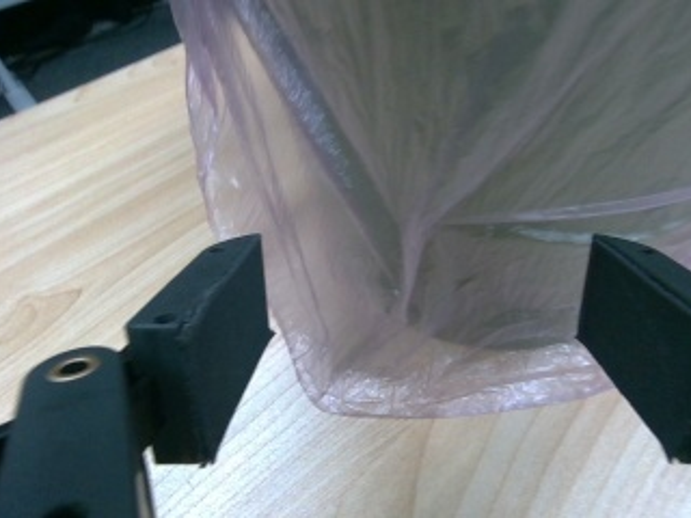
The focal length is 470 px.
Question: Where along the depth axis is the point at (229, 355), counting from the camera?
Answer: ~8.4 cm

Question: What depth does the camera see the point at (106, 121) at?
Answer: ~32.3 cm

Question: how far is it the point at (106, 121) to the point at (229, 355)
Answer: ~29.5 cm

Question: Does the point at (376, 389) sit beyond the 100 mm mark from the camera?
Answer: yes

